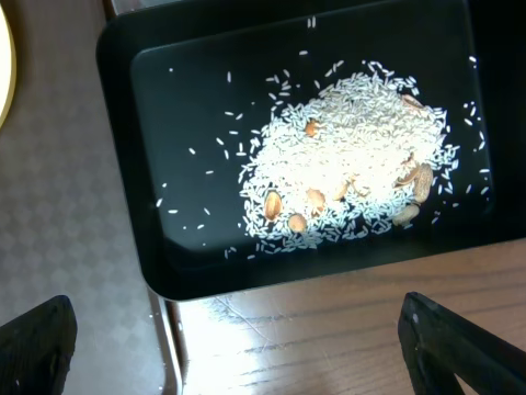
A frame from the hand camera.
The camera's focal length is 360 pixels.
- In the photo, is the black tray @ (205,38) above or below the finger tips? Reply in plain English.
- The black tray @ (205,38) appears above the finger tips in the photo.
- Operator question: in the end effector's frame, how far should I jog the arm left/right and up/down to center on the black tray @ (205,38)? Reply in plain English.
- In the gripper's own frame, pointing the fingers straight at the black tray @ (205,38) calls for a shift of 19 mm left and 68 mm up.
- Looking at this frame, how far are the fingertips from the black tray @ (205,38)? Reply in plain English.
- The distance from the fingertips to the black tray is 221 mm.
